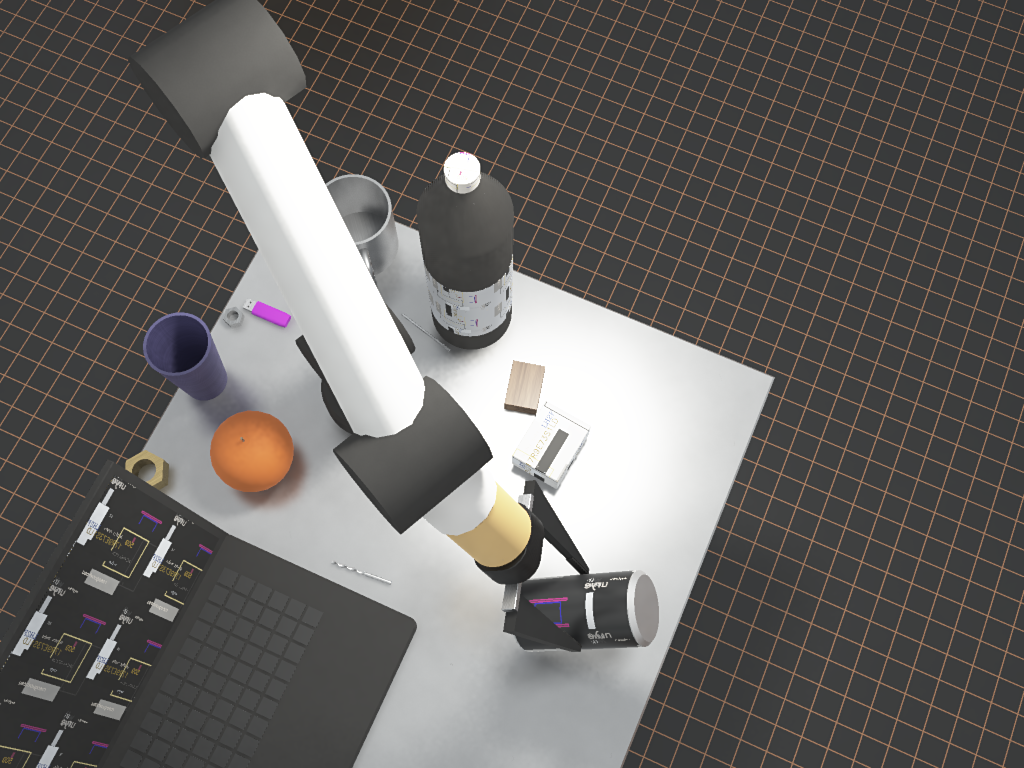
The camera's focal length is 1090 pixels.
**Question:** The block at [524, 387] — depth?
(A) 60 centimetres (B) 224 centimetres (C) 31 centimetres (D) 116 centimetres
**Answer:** (D)

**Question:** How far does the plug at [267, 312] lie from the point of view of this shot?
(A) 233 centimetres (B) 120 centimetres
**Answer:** (B)

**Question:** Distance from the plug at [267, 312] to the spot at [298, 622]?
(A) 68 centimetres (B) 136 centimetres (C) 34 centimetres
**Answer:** (C)

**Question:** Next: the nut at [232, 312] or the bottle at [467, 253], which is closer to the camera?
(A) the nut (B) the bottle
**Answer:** (B)

